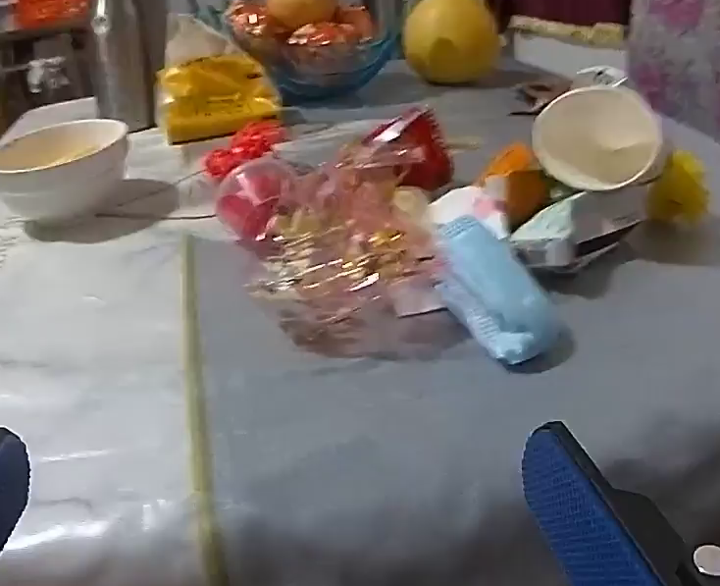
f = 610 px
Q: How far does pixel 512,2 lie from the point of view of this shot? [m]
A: 1.153 metres
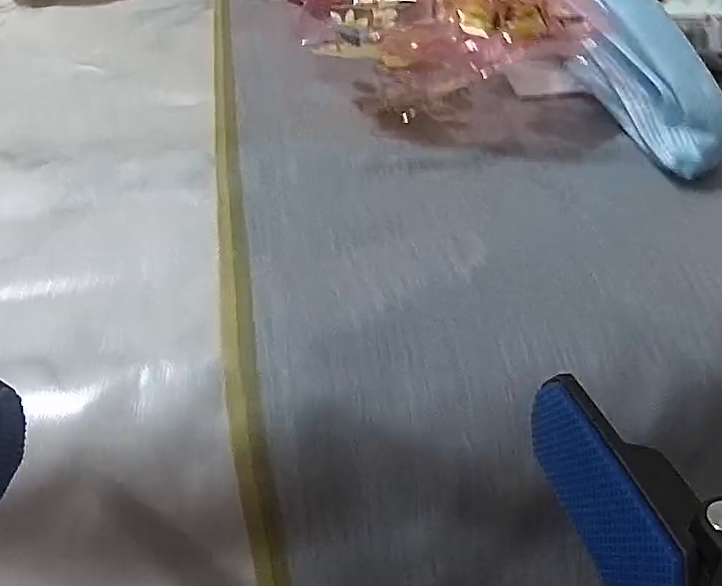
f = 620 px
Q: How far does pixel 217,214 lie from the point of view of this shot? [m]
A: 0.168 metres
